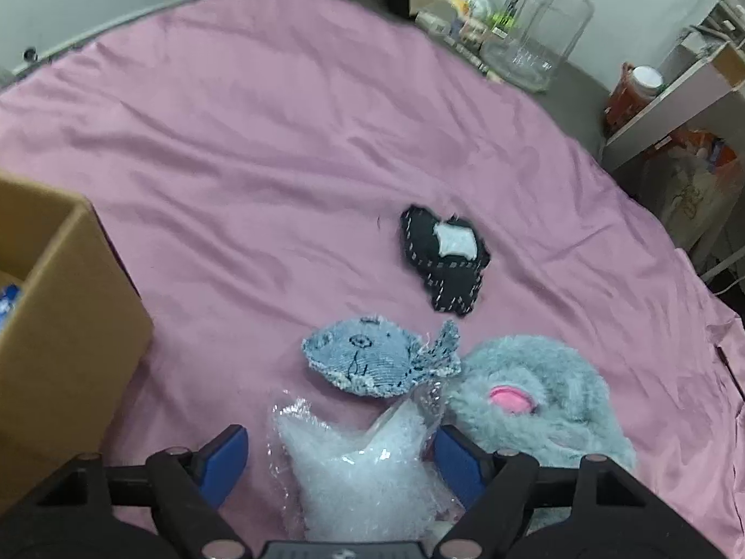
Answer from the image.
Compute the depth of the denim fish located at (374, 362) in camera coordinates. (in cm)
16.6 cm from the camera.
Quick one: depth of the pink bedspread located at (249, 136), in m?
About 0.238 m from the camera.
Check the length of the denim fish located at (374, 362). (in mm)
Roughly 64 mm.
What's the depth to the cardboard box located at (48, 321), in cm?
Roughly 9.0 cm.
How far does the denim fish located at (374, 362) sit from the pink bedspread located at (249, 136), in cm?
17.4 cm or so.
